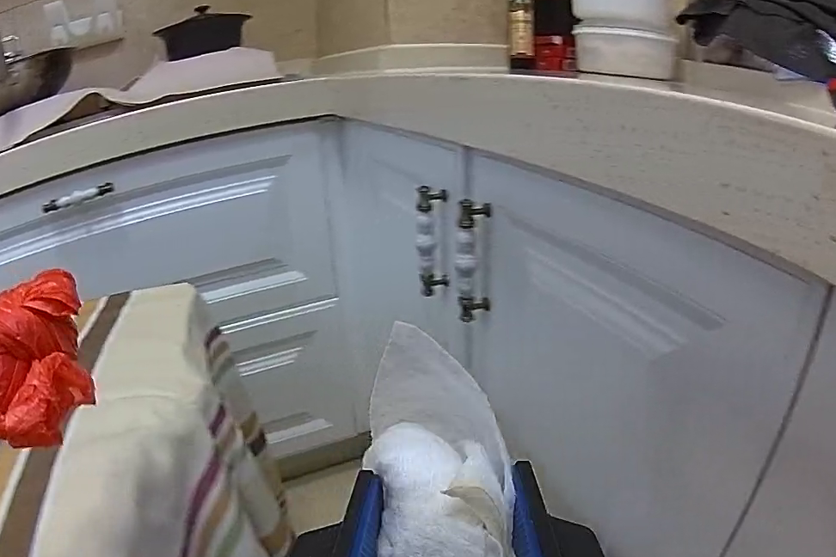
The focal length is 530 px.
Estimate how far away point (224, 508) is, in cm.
32.8
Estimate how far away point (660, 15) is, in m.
0.656
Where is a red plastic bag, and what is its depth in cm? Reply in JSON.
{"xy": [12, 376], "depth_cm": 12.9}
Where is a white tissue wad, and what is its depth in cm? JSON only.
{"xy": [437, 454], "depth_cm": 11.1}
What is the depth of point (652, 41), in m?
0.676
